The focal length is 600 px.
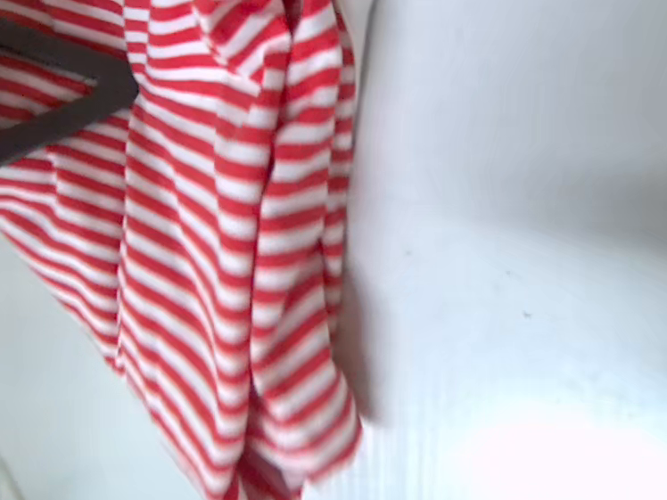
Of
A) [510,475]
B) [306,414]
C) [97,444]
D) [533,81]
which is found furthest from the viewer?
[97,444]

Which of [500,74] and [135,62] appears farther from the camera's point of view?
[135,62]

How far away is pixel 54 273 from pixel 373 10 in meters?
0.182

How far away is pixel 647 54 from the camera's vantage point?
0.354ft

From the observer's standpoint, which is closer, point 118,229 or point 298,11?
point 298,11

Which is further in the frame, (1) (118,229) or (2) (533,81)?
(1) (118,229)

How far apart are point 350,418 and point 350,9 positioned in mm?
111

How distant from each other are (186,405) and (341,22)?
0.130 metres

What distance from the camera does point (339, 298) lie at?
18.8 centimetres

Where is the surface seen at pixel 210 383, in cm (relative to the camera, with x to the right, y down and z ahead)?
(-3.7, 3.9, 19.7)

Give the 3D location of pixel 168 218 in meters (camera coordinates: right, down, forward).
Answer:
(-0.057, -0.011, 0.222)

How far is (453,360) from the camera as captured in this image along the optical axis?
15.7 centimetres

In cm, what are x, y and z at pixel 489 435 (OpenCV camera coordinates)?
(4.1, 4.4, 15.1)

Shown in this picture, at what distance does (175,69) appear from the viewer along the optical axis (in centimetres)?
19.7

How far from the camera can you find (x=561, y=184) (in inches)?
4.96

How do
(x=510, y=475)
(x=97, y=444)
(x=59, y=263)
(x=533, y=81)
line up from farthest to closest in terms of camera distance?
(x=97, y=444) > (x=59, y=263) > (x=510, y=475) > (x=533, y=81)

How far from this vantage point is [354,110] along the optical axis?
0.170 metres

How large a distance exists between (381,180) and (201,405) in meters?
0.093

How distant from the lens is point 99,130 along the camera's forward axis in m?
0.248

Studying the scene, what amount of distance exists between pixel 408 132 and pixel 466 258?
35mm

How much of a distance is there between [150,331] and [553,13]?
6.81 inches

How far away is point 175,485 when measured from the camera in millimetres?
301

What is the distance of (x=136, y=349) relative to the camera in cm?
23.9
